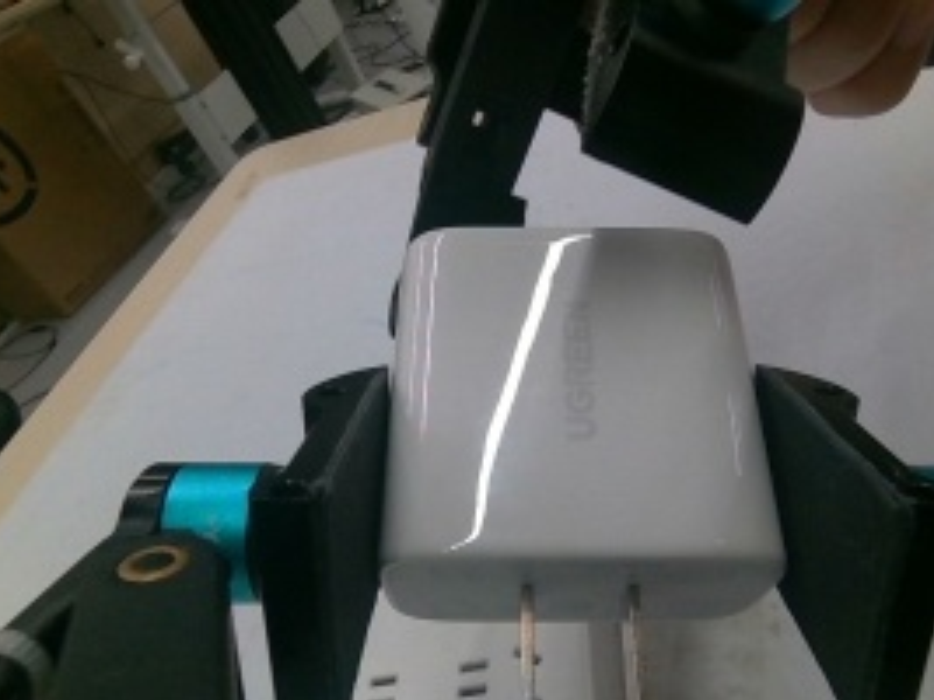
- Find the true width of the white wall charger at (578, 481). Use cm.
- 4.6 centimeters
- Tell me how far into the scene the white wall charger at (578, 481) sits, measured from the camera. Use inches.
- 3.6 inches
